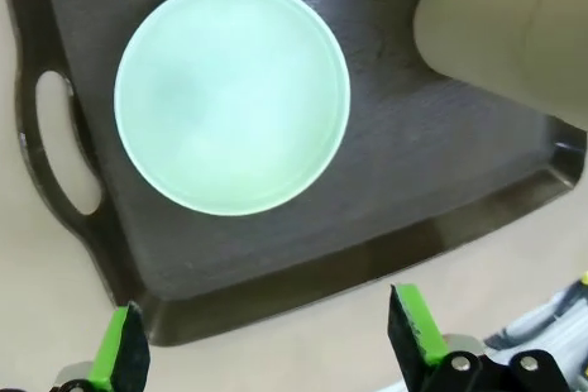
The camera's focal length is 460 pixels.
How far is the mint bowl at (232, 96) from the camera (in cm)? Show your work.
Actual size ~ 12.8 cm
Edge pixels: (114, 98), (349, 98)
Size in the image = 349 - 114 = 235 px
Distance from the camera = focal length * actual size / size in the image = 460 * 12.8 / 235 = 25.1 cm
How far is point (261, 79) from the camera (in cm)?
25.2
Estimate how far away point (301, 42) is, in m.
0.248
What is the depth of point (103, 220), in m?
0.269
